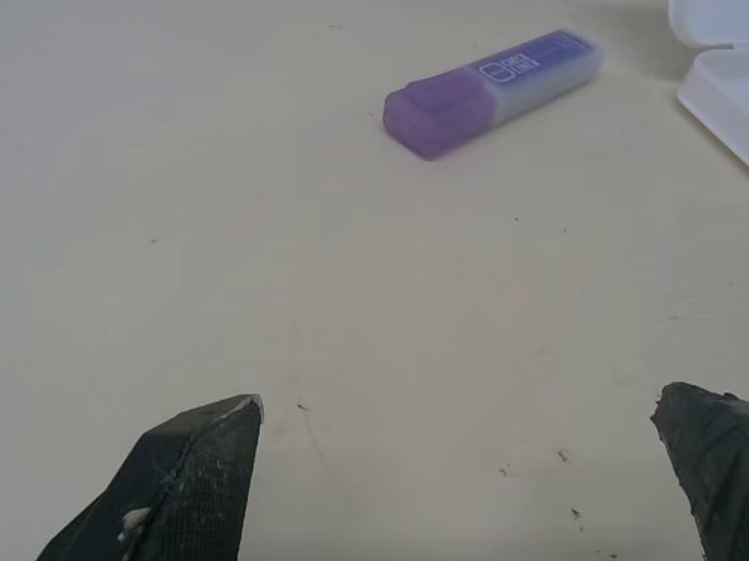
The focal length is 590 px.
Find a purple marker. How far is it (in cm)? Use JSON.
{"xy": [442, 111], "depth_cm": 21.1}
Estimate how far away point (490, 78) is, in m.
0.229
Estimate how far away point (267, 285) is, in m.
0.173
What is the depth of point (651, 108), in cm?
26.4
